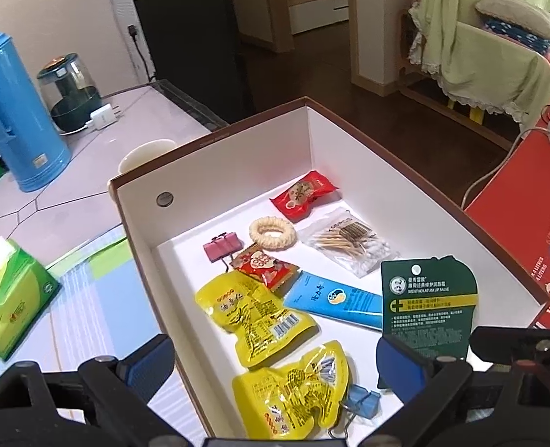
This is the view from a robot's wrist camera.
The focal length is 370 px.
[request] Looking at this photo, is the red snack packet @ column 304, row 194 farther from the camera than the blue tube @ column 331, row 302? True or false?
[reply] true
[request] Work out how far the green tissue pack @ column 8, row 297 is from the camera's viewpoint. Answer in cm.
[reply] 34.6
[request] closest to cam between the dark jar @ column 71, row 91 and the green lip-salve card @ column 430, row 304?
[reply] green lip-salve card
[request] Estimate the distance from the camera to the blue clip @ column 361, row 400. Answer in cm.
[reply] 27.7
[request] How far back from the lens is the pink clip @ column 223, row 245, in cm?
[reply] 40.9
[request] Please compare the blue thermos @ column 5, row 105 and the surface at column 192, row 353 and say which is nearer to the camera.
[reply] surface at column 192, row 353
